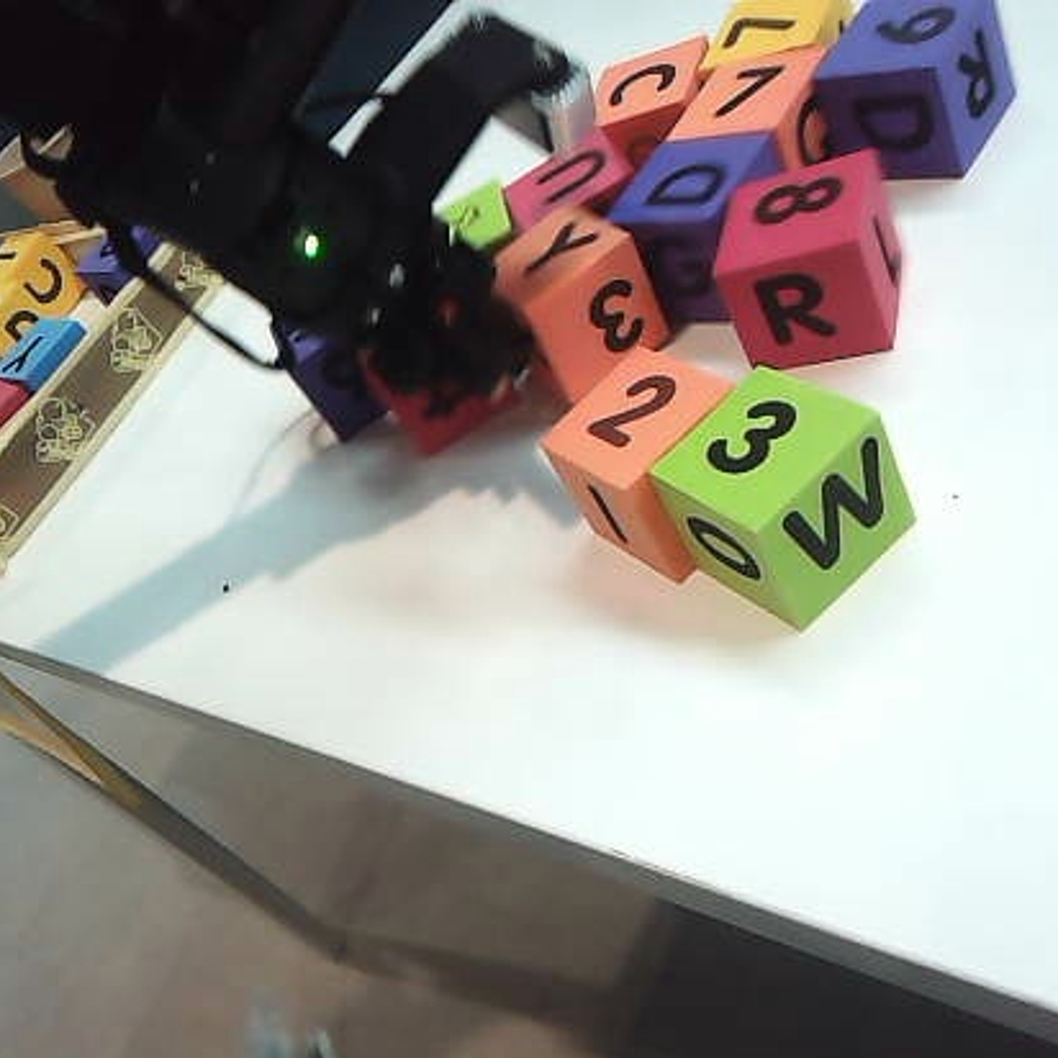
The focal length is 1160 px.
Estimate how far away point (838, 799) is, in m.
0.328
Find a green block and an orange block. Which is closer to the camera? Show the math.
Green block: at (779, 491), depth ~ 33.7 cm
Orange block: at (643, 424), depth ~ 38.4 cm
Depths: 33.7 < 38.4
Closer: green block
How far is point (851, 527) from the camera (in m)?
0.353
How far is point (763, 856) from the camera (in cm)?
32.9
